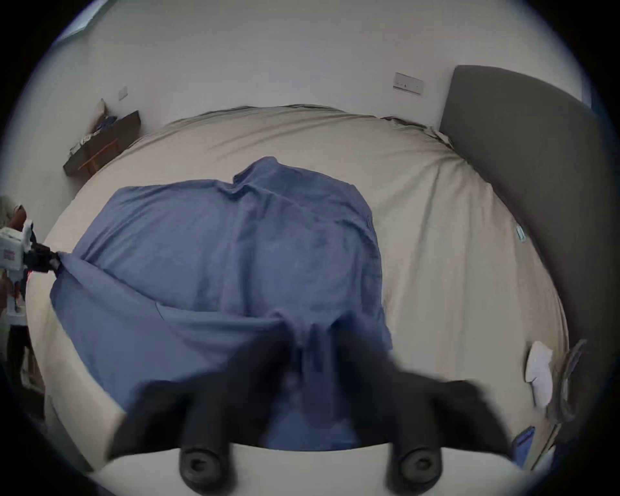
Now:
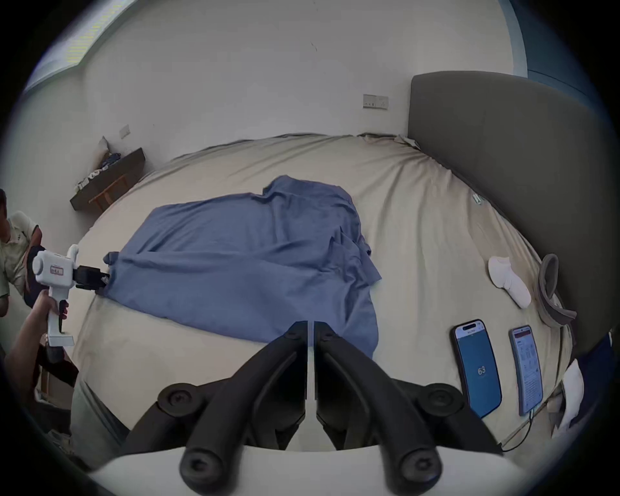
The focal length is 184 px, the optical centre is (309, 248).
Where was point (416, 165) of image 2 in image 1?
[454, 169]
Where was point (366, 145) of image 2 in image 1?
[392, 131]
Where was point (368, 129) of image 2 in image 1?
[395, 112]
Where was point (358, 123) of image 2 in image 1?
[384, 104]
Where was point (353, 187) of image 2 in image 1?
[374, 189]
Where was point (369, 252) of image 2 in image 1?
[383, 339]
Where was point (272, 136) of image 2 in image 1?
[280, 106]
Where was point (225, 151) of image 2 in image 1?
[222, 118]
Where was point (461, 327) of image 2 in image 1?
out of view
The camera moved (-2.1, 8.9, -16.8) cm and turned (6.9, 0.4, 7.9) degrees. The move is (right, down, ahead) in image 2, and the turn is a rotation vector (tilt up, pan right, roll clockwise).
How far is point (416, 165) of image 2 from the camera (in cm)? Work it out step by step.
In image 1: (454, 169)
Lens distortion: too large to triangulate
Depth by eye ≈ 64.9 cm
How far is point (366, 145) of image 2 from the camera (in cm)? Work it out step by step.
In image 1: (392, 131)
Lens distortion: too large to triangulate
Depth by eye ≈ 87.5 cm
